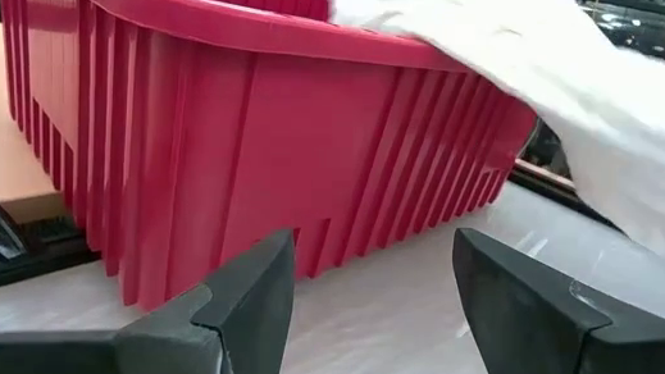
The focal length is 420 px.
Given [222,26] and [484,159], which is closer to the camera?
[222,26]

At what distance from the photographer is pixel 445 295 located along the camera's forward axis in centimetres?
38.0

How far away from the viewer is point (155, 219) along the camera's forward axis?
225 millimetres

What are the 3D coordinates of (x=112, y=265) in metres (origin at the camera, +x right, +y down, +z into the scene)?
(-0.145, 0.052, 0.274)

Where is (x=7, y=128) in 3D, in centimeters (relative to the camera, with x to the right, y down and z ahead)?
(-32.2, -5.8, 40.7)

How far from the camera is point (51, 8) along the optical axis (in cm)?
27.5

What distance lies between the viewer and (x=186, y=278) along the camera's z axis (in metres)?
0.238

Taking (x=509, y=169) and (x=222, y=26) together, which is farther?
(x=509, y=169)

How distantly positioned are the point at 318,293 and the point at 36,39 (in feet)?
0.981

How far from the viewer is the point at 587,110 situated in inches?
10.38

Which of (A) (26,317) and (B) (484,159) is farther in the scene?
(B) (484,159)

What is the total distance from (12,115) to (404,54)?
0.399 metres

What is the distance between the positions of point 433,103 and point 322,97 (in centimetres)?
12.5

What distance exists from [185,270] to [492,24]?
0.851 ft

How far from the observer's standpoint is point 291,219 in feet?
0.908

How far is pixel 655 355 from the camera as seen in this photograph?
47mm

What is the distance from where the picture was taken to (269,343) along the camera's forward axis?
0.083 meters
